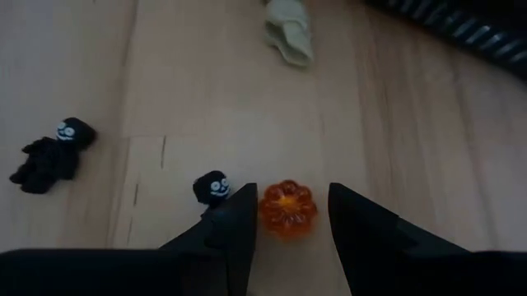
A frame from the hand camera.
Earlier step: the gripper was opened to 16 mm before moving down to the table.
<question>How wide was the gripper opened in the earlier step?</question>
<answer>The gripper was opened to 16 mm.</answer>
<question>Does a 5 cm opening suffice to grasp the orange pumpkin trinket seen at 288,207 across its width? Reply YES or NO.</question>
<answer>YES</answer>
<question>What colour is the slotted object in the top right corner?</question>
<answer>The slotted object in the top right corner is black.</answer>
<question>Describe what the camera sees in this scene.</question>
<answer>Several small trinkets are spread out on a wooden surface, with the gripper's fingers reaching in from the bottom of the view. One of the trinkets sits between the fingers, and others lie to the left and near the top. Part of a slotted object shows in the top right corner.</answer>
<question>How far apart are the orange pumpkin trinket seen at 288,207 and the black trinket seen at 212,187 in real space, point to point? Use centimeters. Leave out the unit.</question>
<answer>3.1</answer>
